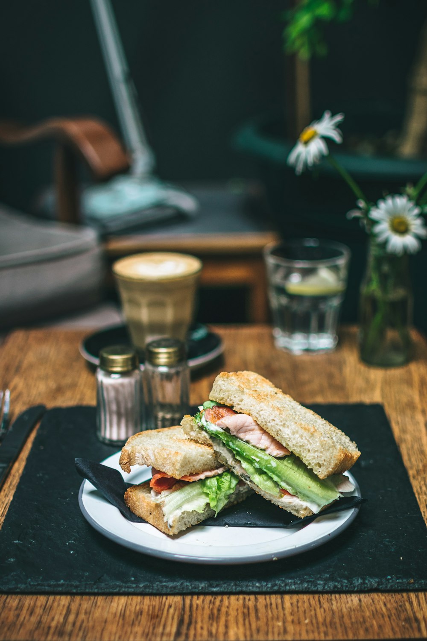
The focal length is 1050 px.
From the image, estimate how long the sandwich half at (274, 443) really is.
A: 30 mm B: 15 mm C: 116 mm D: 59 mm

C: 116 mm

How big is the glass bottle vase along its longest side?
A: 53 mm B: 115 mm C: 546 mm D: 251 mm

B: 115 mm

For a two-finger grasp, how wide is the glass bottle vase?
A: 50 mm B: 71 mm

A: 50 mm

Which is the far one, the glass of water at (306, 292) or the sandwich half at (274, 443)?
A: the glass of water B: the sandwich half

A: the glass of water

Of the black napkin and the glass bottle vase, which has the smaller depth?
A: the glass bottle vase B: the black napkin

B: the black napkin

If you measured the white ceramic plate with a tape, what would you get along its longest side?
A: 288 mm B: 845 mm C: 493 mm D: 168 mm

D: 168 mm

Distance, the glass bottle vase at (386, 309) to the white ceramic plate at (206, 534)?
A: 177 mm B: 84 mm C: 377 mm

C: 377 mm

